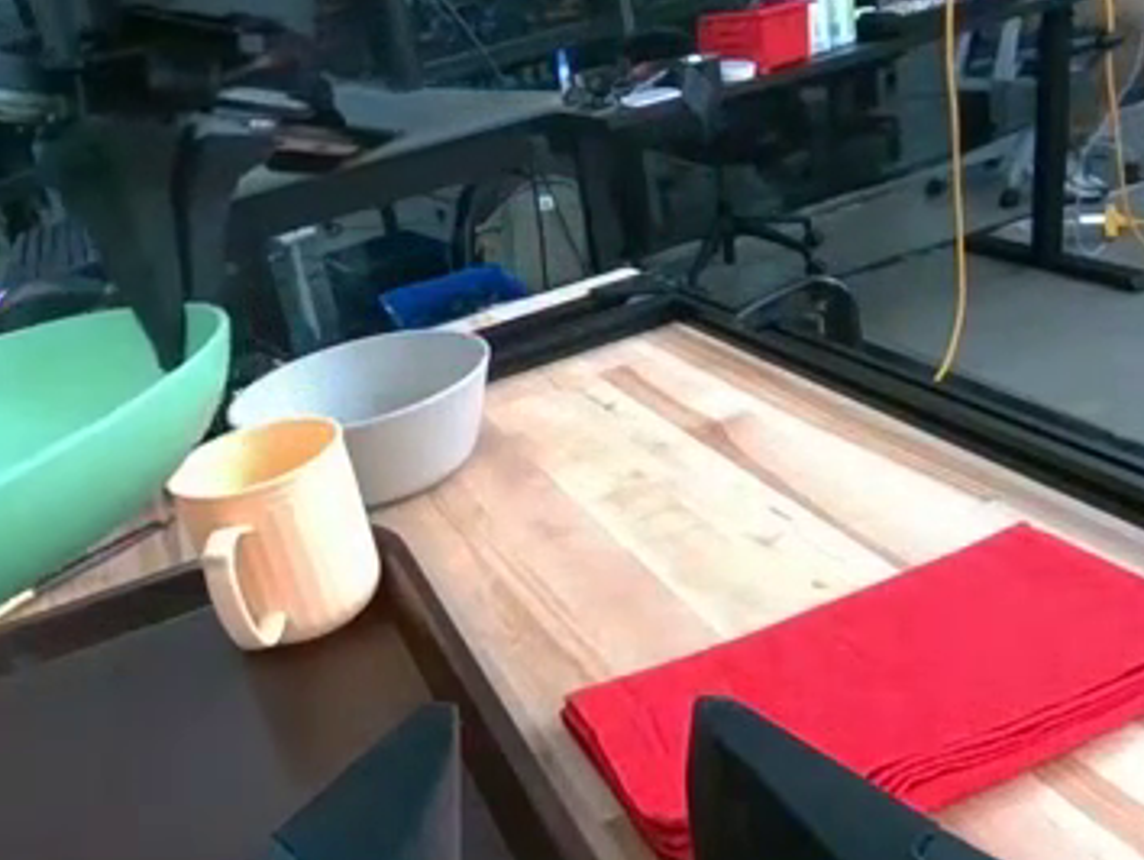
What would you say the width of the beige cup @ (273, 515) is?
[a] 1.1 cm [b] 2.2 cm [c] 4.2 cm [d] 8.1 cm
[d] 8.1 cm
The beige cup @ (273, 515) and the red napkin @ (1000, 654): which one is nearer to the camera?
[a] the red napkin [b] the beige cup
[a] the red napkin
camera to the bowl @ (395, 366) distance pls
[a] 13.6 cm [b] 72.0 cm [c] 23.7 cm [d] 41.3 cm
[b] 72.0 cm
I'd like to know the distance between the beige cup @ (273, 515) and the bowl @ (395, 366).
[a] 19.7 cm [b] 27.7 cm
[b] 27.7 cm
